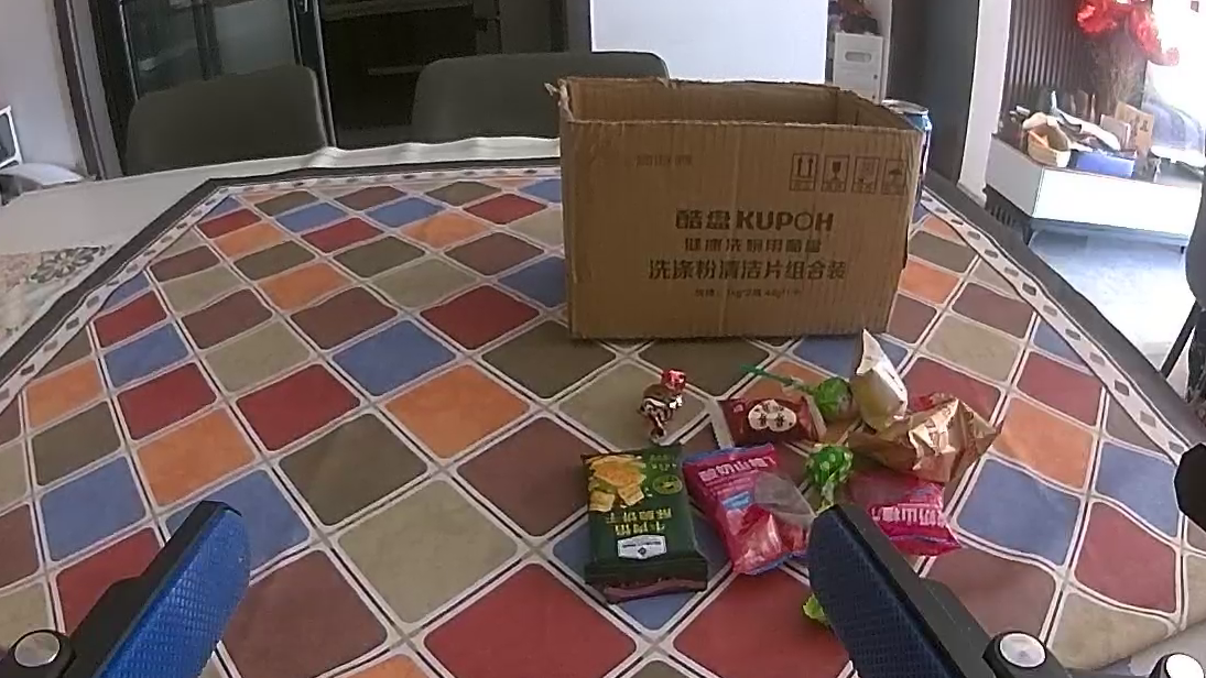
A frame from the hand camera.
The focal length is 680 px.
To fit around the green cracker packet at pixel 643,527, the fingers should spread 5cm.
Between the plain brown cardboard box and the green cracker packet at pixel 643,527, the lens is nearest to the green cracker packet.
